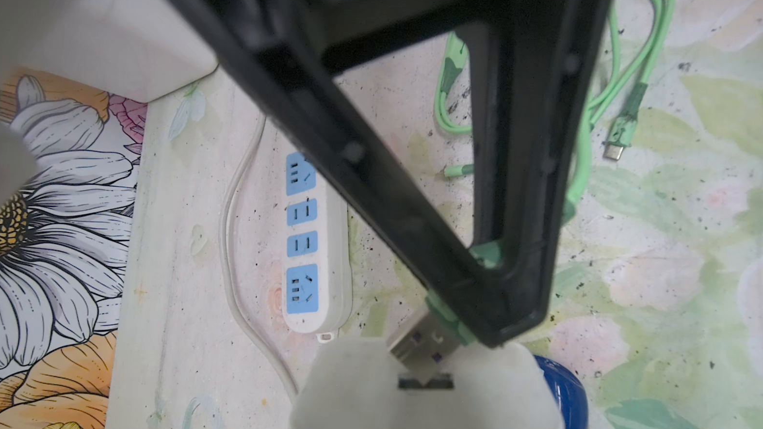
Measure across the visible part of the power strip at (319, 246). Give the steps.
Physical span ~ 5.3 cm
Endpoints: (285, 246), (347, 247)
Span in the image = sqrt((347 - 285)**2 + (247 - 246)**2) = 62 px
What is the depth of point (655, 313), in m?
0.175
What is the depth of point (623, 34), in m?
0.197
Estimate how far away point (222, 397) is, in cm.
34.1
